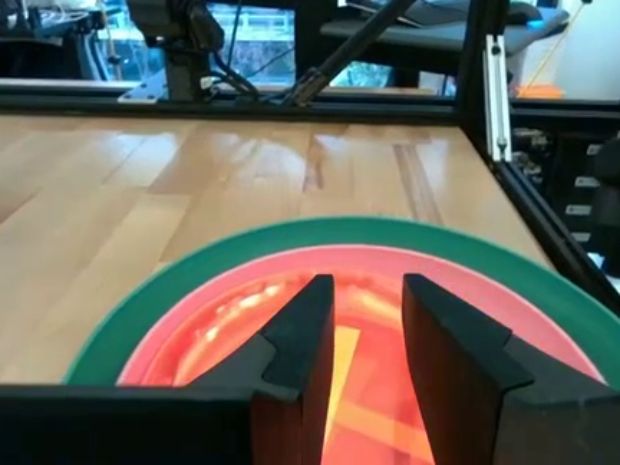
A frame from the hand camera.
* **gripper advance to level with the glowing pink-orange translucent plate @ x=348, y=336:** 4 in.
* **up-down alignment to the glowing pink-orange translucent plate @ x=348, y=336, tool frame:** 3 in down.
